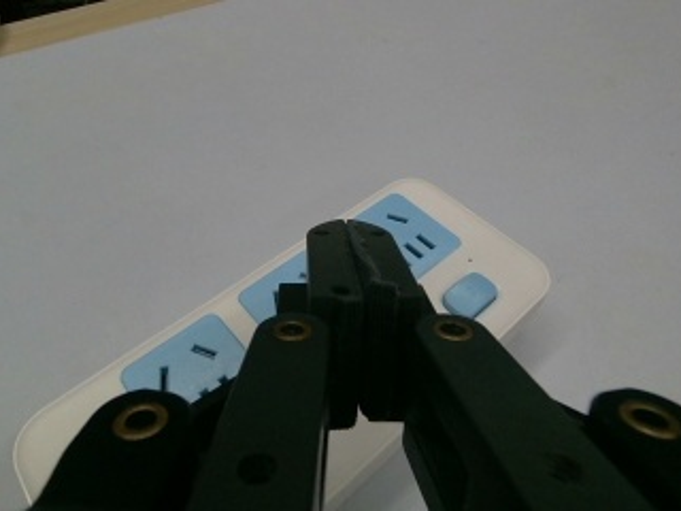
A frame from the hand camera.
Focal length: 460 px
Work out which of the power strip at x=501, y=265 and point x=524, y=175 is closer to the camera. the power strip at x=501, y=265
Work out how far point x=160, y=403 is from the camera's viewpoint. 0.061 metres
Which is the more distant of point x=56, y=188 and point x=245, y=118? point x=245, y=118
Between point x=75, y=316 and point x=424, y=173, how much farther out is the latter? 0.056 metres
